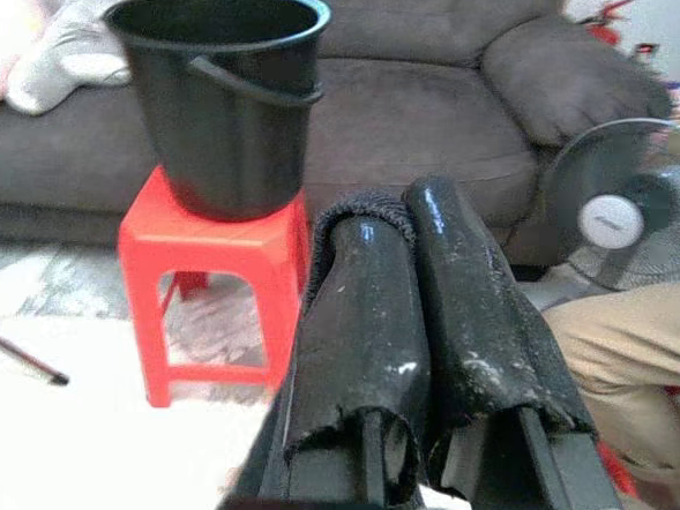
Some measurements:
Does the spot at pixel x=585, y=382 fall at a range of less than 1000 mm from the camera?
yep

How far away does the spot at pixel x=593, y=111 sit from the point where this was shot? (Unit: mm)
Close to 913 mm.

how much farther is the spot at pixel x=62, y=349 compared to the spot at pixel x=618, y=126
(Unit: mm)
About 210 mm further away.

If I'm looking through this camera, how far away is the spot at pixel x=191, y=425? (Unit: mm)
960 mm.

